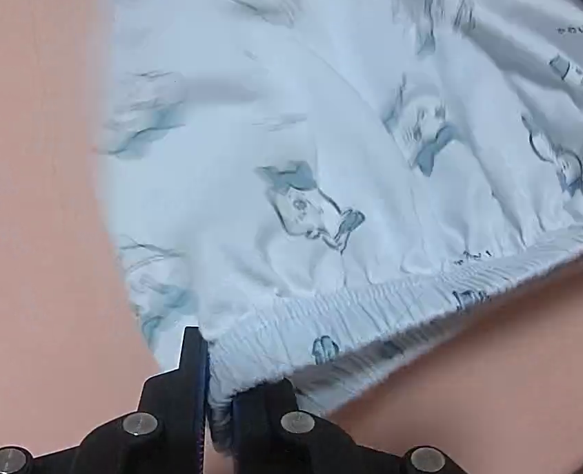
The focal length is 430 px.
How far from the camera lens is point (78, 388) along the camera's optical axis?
0.490ft

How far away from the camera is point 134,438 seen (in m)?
0.070

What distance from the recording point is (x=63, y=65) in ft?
0.765

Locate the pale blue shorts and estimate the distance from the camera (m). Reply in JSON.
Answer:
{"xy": [329, 143], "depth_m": 0.188}

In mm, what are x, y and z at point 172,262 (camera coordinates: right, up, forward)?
(-47, -10, 164)

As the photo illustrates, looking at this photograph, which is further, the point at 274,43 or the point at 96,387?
the point at 274,43

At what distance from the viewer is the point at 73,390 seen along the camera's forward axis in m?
0.149

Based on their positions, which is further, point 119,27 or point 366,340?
point 119,27

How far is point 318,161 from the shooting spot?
0.183 metres

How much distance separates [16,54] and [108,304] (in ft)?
0.704

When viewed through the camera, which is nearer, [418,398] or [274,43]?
[418,398]

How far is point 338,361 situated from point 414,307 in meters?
0.032

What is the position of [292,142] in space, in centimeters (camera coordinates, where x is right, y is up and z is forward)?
(0.1, 4.2, 18.8)

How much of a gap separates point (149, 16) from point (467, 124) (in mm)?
210

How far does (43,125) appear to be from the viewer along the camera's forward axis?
21.0 cm

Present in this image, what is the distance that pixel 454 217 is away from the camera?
0.576 ft

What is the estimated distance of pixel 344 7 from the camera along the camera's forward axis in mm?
243

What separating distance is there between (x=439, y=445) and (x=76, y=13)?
1.159 feet
